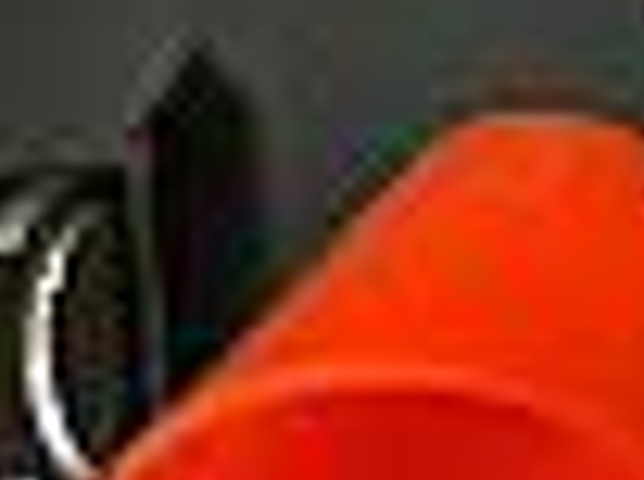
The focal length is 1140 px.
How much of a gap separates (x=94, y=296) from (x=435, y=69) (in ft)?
0.488

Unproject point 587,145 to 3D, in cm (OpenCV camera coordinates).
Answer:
(5.3, -1.9, 22.5)

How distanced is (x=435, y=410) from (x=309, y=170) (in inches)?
11.16

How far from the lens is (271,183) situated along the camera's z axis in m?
0.469

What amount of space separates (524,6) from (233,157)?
5.19 inches

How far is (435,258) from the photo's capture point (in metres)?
0.165

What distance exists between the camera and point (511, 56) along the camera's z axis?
0.436m

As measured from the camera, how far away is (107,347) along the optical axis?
437 mm

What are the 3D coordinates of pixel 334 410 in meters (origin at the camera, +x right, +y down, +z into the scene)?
(0.003, 0.025, 0.175)

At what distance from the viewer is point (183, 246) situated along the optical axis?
0.477 metres

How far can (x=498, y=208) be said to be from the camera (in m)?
0.186

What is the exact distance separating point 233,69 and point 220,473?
0.338m

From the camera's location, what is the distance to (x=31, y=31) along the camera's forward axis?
570 millimetres

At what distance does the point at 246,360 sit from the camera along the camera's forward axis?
0.150m

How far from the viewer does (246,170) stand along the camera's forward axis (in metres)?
0.473

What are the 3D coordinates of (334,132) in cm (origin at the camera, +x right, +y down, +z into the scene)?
(0.6, -4.3, 46.1)
